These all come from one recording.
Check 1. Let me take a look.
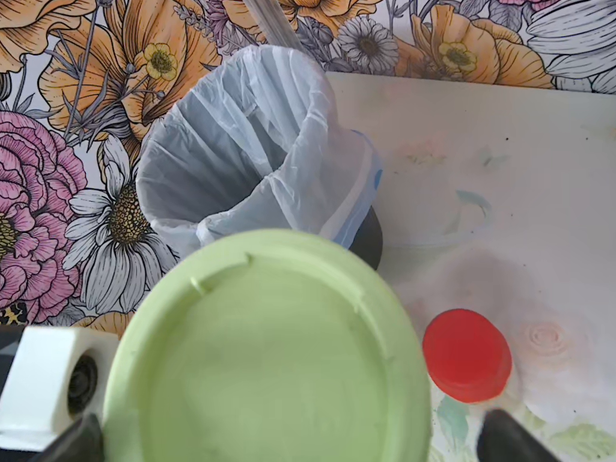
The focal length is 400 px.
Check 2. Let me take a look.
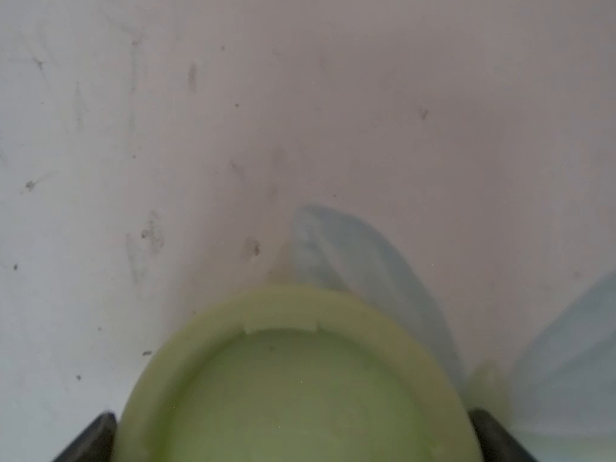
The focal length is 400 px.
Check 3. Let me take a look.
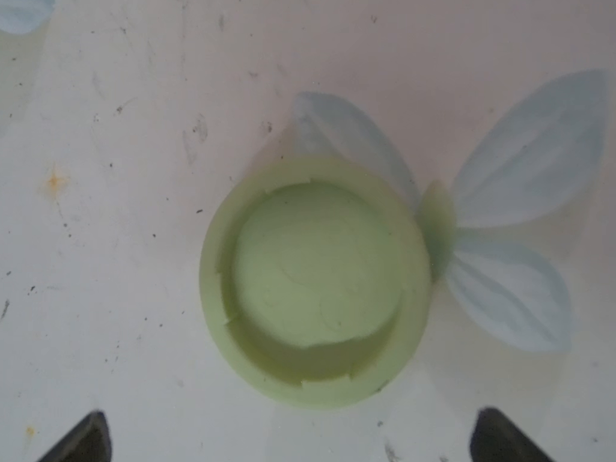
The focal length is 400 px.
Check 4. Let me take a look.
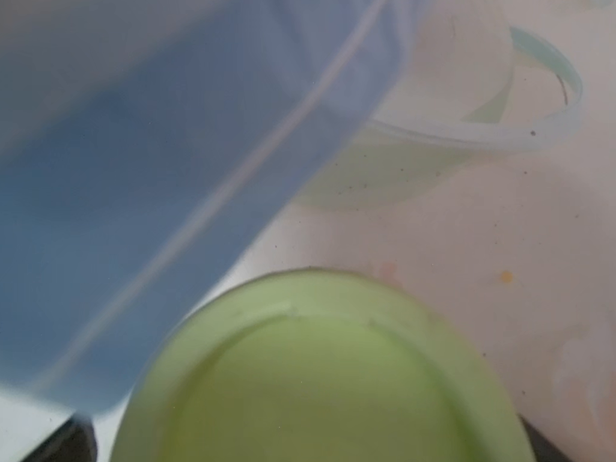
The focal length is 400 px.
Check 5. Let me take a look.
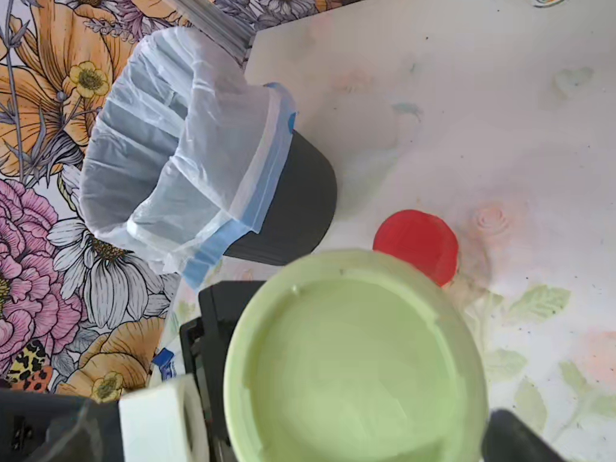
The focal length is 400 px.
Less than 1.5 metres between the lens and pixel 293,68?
yes

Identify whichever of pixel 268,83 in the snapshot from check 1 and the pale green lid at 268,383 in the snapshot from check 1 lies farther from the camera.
pixel 268,83 in the snapshot from check 1

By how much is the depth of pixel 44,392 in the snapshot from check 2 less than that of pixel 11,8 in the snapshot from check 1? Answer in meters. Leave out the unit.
0.370

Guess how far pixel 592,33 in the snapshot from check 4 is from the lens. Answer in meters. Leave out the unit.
0.238

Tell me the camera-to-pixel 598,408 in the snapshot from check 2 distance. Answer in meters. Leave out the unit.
0.106

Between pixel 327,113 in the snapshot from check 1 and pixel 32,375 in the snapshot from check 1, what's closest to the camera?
pixel 32,375 in the snapshot from check 1

